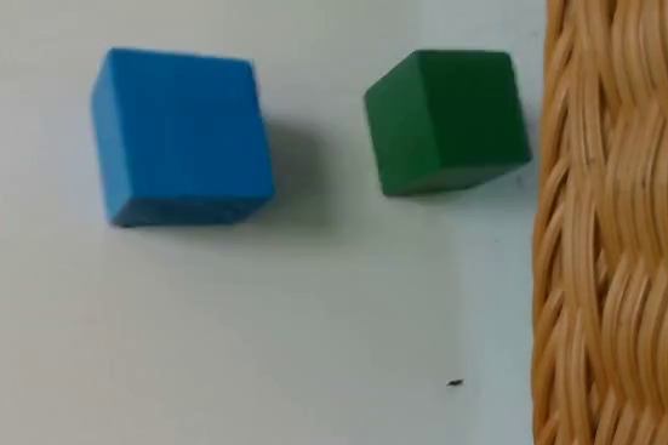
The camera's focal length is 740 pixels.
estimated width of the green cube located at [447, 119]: 0.069 m
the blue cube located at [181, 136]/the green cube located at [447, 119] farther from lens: The green cube
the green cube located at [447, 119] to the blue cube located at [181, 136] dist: 0.113 m
